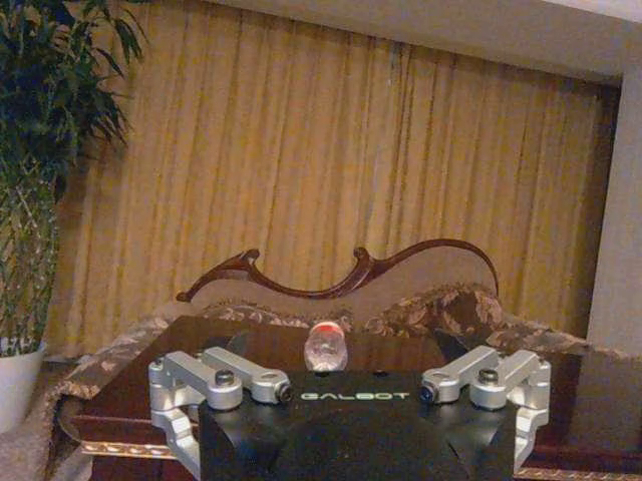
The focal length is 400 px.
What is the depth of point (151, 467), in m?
0.414
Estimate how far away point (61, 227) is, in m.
2.314
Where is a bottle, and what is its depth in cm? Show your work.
Location: (324, 348)
Opposite edges: (304, 346), (346, 346)
Span in the image = 346 − 304 = 42 px
Actual span ≈ 6.7 cm
Distance = focal length × actual span ÷ span in the image = 400 × 6.7 ÷ 42 = 63.8 cm
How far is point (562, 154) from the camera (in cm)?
281.6
